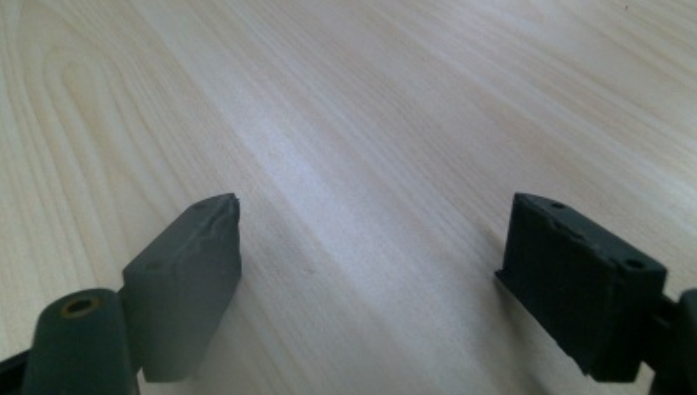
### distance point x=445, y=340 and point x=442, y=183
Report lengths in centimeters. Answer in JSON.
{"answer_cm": 4.8}

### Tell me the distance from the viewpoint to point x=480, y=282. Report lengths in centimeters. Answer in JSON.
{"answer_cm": 10.7}

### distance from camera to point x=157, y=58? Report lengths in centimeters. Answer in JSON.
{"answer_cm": 14.7}

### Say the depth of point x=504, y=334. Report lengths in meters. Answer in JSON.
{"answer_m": 0.101}

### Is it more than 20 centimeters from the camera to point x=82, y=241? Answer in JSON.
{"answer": false}

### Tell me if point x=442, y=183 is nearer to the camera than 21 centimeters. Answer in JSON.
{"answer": true}

